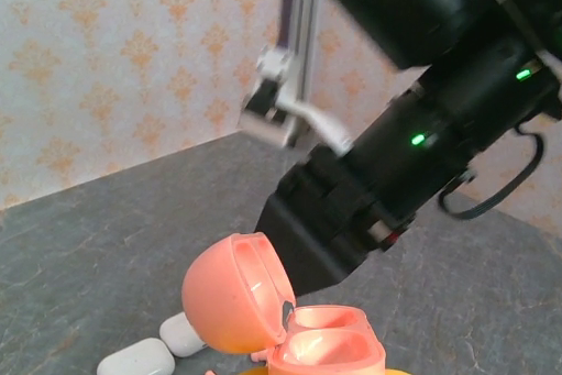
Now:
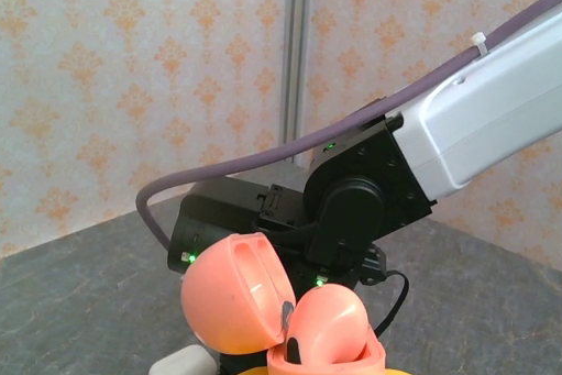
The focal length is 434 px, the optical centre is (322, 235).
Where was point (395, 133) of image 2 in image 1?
moved
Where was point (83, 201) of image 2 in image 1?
[85, 153]
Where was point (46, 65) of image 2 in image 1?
[46, 4]
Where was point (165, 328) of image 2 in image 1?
[174, 285]
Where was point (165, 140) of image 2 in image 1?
[170, 91]
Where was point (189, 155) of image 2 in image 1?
[195, 108]
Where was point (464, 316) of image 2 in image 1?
[472, 283]
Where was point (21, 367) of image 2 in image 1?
[30, 320]
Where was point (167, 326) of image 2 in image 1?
[176, 283]
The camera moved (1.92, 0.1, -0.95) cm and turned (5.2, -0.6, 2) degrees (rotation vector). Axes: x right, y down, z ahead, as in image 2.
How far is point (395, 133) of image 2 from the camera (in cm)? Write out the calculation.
Same point in image 1: it moved, so can't triangulate
Estimated depth ≈ 22.5 cm
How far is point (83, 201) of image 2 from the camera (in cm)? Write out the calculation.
Same point in image 1: (85, 153)
Lens distortion: small
With the camera's turn undone = (85, 153) rotated by (-5.2, 0.6, -2) degrees = (92, 202)
Shift in x = 92 − 83 = 9 px, too small to triangulate
Estimated depth ≈ 64.7 cm
